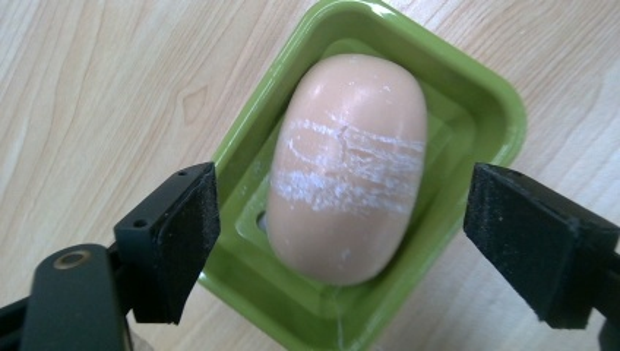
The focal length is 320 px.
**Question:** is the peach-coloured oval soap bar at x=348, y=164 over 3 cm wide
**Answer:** Yes

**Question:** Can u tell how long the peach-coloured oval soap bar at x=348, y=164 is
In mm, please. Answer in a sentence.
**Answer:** Taking its longest dimension, the peach-coloured oval soap bar at x=348, y=164 measures about 79 mm.

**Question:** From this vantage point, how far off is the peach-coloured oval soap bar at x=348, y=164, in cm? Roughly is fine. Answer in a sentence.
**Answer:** In this image, the depth of the peach-coloured oval soap bar at x=348, y=164 is roughly 10 cm.

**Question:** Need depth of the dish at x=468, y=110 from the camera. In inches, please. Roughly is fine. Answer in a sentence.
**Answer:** From the lens, the dish at x=468, y=110 is about 5 in away.

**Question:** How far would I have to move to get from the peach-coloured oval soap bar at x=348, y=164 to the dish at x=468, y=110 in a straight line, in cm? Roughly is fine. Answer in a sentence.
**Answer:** A string stretched from the peach-coloured oval soap bar at x=348, y=164 to the dish at x=468, y=110 would measure 6 cm.

